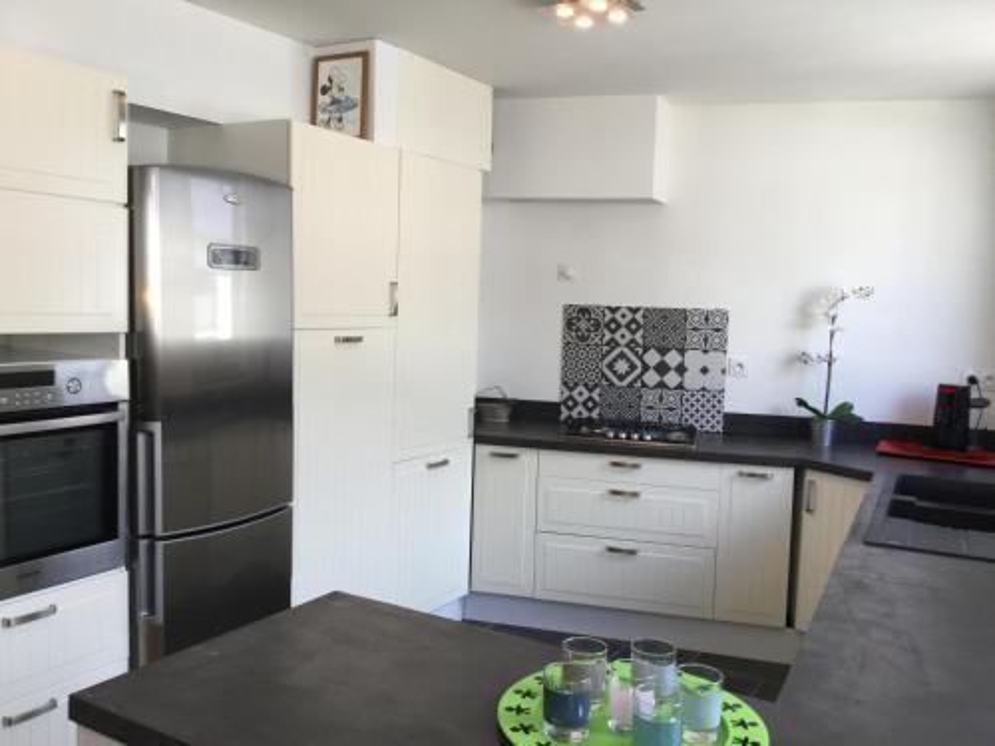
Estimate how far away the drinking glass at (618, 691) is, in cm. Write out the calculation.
Endpoints: (620, 659), (620, 732)
Physical size: about 9.9 cm
Size in pixels = 732 - 659 = 73 px
Focal length: about 960 px
Distance = focal length * physical size / size in pixels = 960 * 9.9 / 73 = 130.2 cm
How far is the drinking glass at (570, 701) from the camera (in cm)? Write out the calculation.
Endpoints: (568, 661), (568, 742)
Physical size: about 10.7 cm
Size in pixels = 742 - 661 = 81 px
Distance = focal length * physical size / size in pixels = 960 * 10.7 / 81 = 126.8 cm
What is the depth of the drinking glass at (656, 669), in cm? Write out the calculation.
Endpoints: (661, 640), (661, 693)
Physical size: about 7.2 cm
Size in pixels = 693 - 640 = 53 px
Distance = focal length * physical size / size in pixels = 960 * 7.2 / 53 = 130.4 cm
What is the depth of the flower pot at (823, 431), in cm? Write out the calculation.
Endpoints: (823, 417), (823, 448)
Physical size: about 13.0 cm
Size in pixels = 448 - 417 = 31 px
Distance = focal length * physical size / size in pixels = 960 * 13.0 / 31 = 402.6 cm
